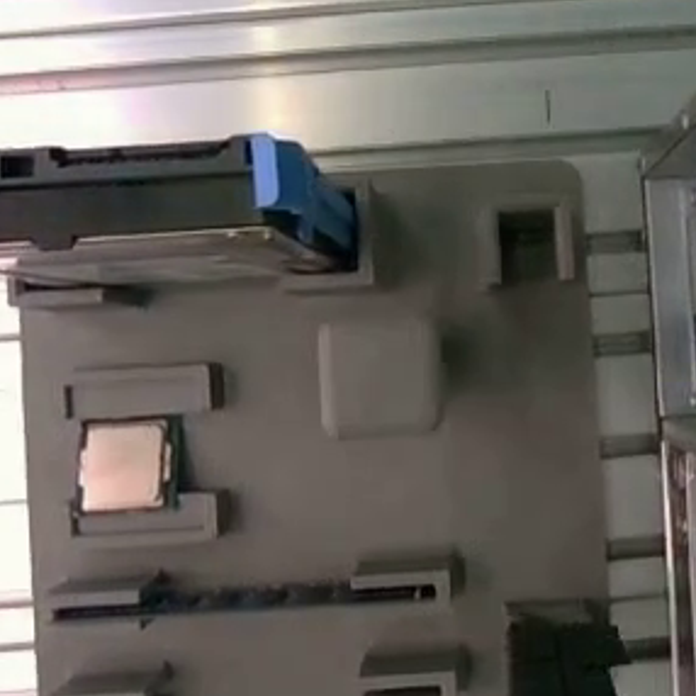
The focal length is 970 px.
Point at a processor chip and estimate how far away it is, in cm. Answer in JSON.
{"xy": [125, 463], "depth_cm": 35.7}
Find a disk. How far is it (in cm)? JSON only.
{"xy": [91, 200], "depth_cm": 22.3}
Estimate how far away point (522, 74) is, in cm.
38.5
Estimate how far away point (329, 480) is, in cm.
36.8
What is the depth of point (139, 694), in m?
0.340
